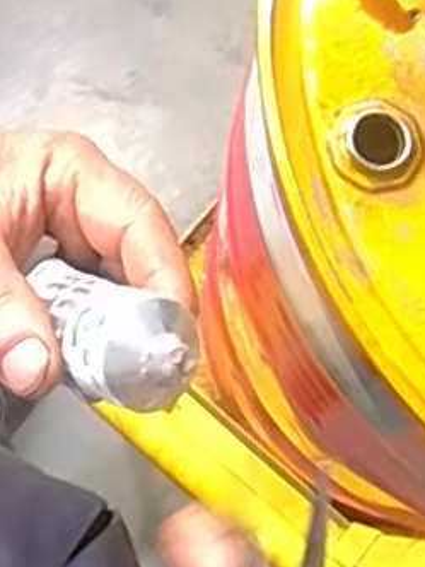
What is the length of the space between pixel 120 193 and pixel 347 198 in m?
0.21

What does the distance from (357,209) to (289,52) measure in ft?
0.29

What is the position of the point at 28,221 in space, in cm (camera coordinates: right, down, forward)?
(-5.7, -2.0, 29.6)

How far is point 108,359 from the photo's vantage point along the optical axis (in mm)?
251

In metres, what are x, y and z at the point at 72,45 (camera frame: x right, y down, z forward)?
(-0.213, -0.363, 1.432)

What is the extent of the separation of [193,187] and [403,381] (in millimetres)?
981

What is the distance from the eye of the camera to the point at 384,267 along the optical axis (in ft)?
1.55

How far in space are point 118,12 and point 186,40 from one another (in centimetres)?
11.3

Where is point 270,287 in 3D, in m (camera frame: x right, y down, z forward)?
(0.050, 0.003, 0.819)

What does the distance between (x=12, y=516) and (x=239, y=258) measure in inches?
17.25

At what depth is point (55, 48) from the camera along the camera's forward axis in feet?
4.68

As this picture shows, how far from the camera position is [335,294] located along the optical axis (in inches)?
18.28

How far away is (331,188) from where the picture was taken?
1.571ft

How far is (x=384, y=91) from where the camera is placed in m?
0.49

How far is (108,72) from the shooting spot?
1437 millimetres

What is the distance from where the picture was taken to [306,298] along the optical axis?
1.763 ft

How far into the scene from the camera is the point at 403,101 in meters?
0.49
